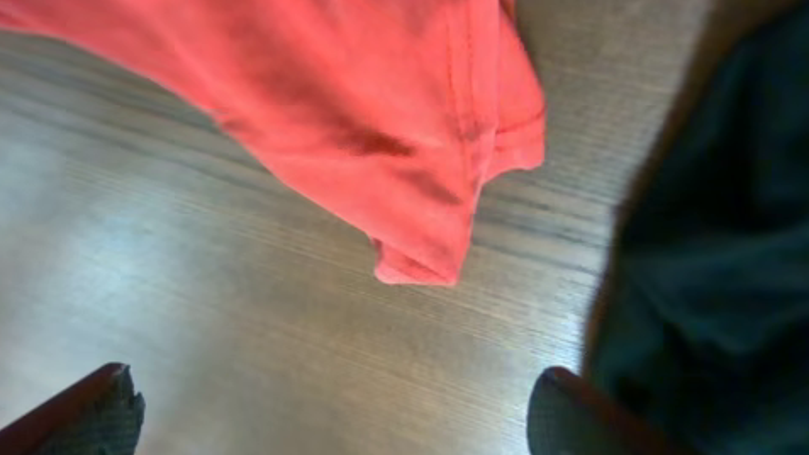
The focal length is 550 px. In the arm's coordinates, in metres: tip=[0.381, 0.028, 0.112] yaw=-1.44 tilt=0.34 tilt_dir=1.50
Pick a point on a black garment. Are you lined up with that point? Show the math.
Black garment: at (738, 345)
Where the gripper would land: (437, 189)
Offset right in the picture: about 0.095 m
Offset up in the picture: about -0.036 m
Picture right, in the arm's axes = (cos(yaw), sin(yaw)) = (cos(-1.44), sin(-1.44)) = (0.130, -0.991)
Picture up, in the arm's axes = (-sin(yaw), cos(yaw)) = (0.991, 0.130)
Move = offset right * picture right + offset up * picture up = 0.095 * (0.130, -0.991) + (-0.036) * (0.991, 0.130) = (-0.023, -0.099) m
New position = tip + move = (0.381, 0.028) + (-0.023, -0.099) = (0.358, -0.071) m
Length of the move = sqrt((-0.023)^2 + (-0.099)^2) = 0.102 m
Lined up (within 0.02 m)? 0.102 >= 0.02, so no
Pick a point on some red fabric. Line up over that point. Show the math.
Red fabric: at (306, 4)
Where the gripper would land: (437, 189)
Offset right in the picture: about -0.047 m
Offset up in the picture: about 0.060 m
Picture right, in the arm's axes = (cos(yaw), sin(yaw)) = (cos(-1.44), sin(-1.44)) = (0.130, -0.991)
Picture up, in the arm's axes = (-sin(yaw), cos(yaw)) = (0.991, 0.130)
Move = offset right * picture right + offset up * picture up = -0.047 * (0.130, -0.991) + 0.060 * (0.991, 0.130) = (0.053, 0.054) m
New position = tip + move = (0.381, 0.028) + (0.053, 0.054) = (0.434, 0.082) m
Length of the move = sqrt(0.053^2 + 0.054^2) = 0.076 m
Already lined up (within 0.02 m)? 0.076 >= 0.02, so no
